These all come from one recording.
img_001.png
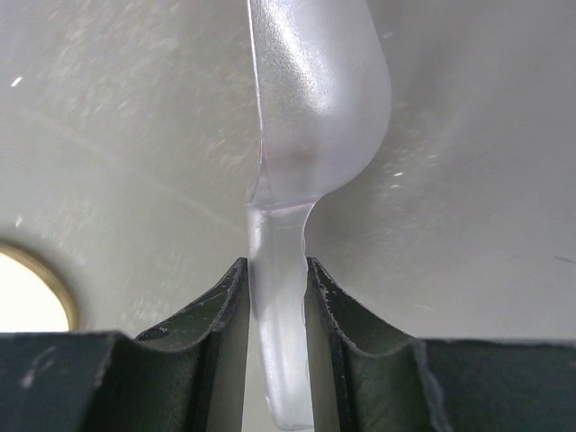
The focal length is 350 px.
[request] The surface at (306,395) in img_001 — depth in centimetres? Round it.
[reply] Its depth is about 19 cm.
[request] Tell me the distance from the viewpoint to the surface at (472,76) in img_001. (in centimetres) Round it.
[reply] 13 cm from the camera.
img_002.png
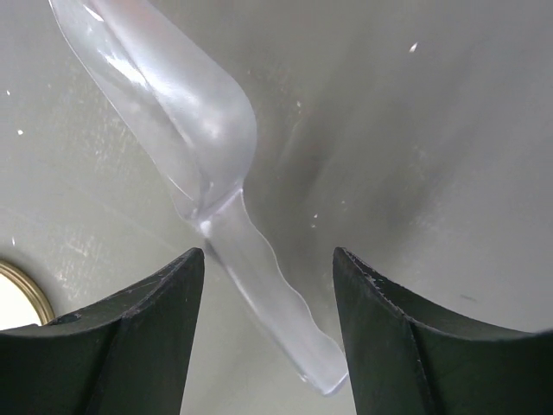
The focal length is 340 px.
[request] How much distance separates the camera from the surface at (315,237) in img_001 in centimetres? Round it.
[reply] It's about 16 cm away.
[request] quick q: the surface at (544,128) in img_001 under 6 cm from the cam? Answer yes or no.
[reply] no
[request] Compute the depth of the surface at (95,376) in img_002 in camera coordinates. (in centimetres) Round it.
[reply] I'd say 6 cm.
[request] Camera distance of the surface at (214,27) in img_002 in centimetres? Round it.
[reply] Roughly 15 cm.
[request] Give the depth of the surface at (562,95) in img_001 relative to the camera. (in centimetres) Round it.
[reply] I'd say 13 cm.
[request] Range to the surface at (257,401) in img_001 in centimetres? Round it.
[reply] It's about 22 cm away.
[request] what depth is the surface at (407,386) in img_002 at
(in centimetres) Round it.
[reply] About 7 cm from the camera.
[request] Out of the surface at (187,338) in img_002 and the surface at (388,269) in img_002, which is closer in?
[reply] Going with the surface at (187,338) in img_002.
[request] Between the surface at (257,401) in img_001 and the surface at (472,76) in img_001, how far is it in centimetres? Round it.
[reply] Somewhere around 21 cm.
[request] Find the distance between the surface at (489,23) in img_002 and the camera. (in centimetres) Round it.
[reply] Roughly 13 cm.
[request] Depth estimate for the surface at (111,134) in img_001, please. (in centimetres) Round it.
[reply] Its depth is about 16 cm.
